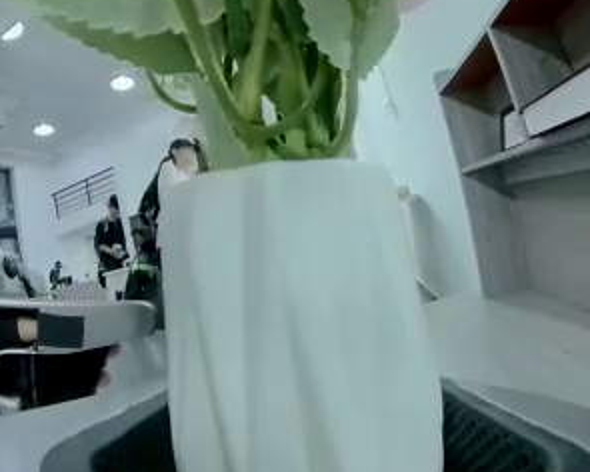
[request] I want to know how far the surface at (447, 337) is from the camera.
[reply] It's roughly 560 mm from the lens.
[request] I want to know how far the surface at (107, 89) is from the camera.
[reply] It's roughly 4548 mm from the lens.
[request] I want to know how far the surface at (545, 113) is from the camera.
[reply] It's roughly 302 mm from the lens.
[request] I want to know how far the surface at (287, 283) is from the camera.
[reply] It's roughly 69 mm from the lens.
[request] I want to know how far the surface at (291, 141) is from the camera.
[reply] It's roughly 86 mm from the lens.
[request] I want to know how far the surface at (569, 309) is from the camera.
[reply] It's roughly 474 mm from the lens.
